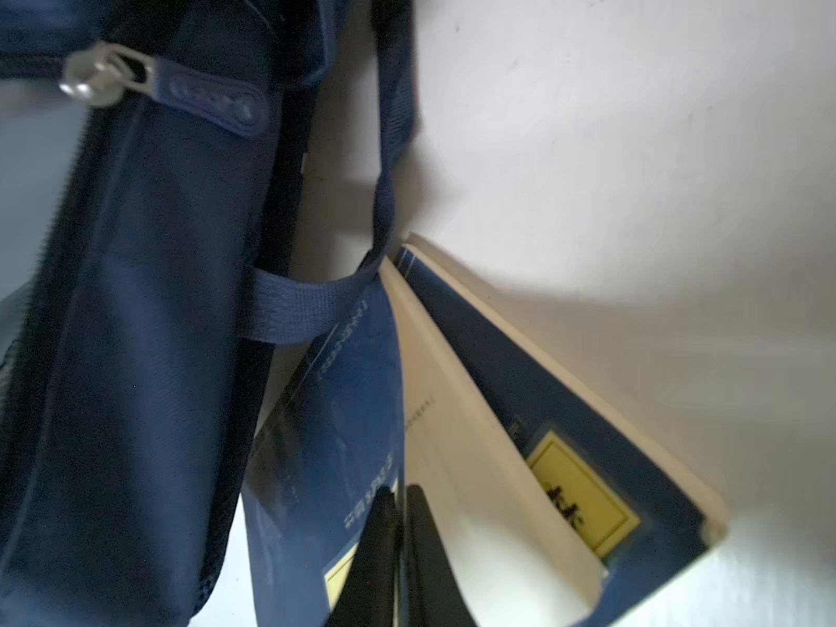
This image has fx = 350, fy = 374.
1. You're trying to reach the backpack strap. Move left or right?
left
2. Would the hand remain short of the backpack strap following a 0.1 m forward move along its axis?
no
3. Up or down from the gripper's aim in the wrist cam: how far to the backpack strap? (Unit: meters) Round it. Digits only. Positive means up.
+0.03
